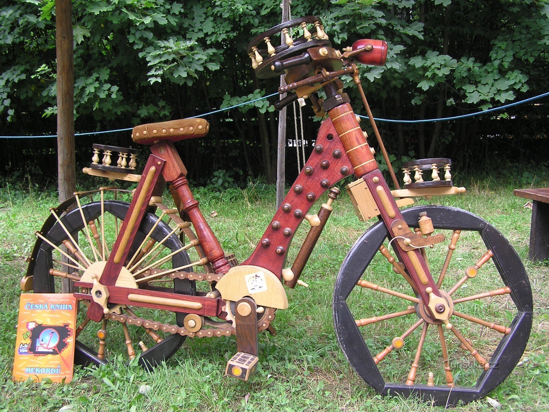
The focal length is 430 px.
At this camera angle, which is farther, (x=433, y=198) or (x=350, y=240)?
(x=433, y=198)

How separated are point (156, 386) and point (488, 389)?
1.56 m

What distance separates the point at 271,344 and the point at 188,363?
0.49m

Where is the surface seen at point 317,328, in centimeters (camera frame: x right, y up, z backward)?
(27, -76, -266)

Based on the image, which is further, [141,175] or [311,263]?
[311,263]

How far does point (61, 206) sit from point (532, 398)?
2.58 meters

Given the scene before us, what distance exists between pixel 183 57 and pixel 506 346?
3944 millimetres

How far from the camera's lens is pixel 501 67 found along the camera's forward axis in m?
4.98

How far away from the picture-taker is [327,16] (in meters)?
4.45

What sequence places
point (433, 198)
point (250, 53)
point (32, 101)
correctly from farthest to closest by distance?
point (32, 101)
point (433, 198)
point (250, 53)

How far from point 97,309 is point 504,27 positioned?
235 inches

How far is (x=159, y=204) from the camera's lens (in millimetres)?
2248

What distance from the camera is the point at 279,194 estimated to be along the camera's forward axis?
337 centimetres

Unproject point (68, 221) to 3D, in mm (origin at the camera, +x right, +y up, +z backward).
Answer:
(-1146, -84, -2373)

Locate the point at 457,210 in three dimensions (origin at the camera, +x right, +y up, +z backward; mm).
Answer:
(850, -20, -1977)

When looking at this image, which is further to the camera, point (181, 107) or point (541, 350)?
point (181, 107)

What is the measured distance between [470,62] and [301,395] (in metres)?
4.32

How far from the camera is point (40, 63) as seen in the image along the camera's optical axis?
5.82m

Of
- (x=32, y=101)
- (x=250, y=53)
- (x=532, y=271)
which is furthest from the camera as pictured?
(x=32, y=101)

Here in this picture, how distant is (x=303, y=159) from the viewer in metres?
3.09

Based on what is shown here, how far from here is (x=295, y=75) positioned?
2.03 metres

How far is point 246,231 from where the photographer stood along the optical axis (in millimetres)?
4234

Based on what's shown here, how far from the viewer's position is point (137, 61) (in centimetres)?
532
